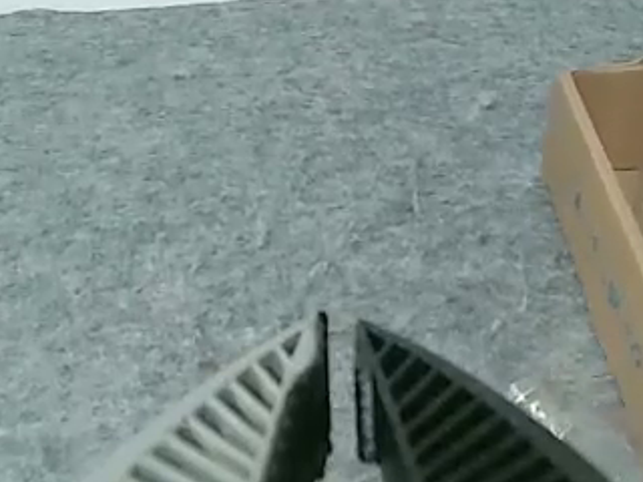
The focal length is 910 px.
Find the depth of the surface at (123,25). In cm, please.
47.0 cm
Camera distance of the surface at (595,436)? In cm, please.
27.3 cm
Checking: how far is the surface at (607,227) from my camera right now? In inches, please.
11.4 in
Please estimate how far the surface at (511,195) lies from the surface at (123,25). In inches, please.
9.0 in
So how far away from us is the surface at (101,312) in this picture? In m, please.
0.326 m
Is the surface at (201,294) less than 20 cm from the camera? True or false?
False
